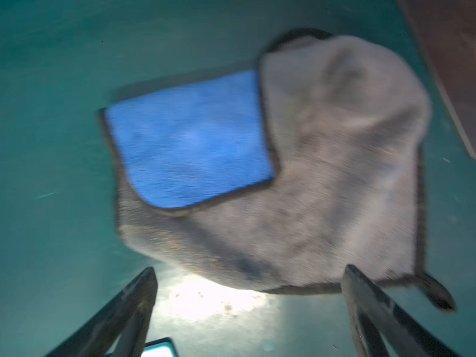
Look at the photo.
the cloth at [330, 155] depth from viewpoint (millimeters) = 181
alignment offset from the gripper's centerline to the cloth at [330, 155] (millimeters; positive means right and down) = [76, -18]
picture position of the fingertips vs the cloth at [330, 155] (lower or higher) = lower
